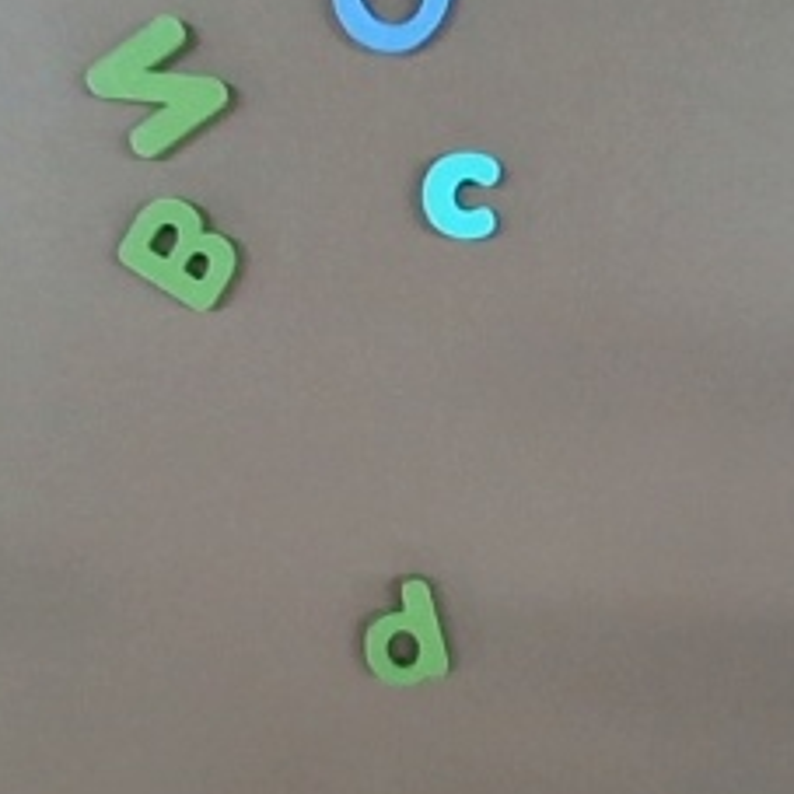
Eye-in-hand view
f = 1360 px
From where this photo was taken, how far away is the small green letter seen at [169, 246] in cm?
40.7 cm
the small green letter seen at [169, 246], width
Answer in cm.
3.4 cm
